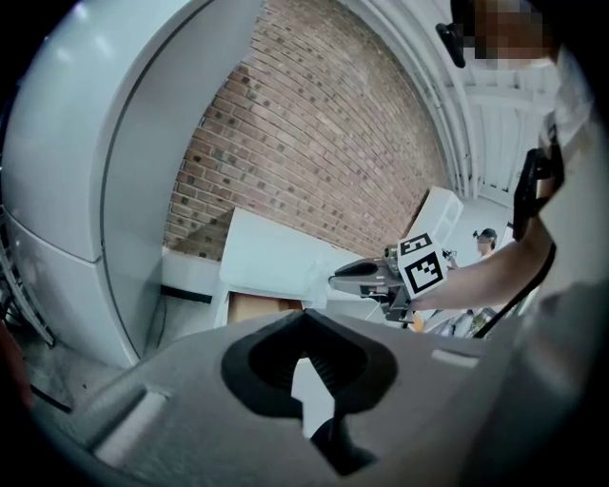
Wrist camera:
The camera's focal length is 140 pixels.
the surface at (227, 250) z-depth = 14.3 in
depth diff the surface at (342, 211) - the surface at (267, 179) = 12.1 in
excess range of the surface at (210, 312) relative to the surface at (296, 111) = 8.5 in
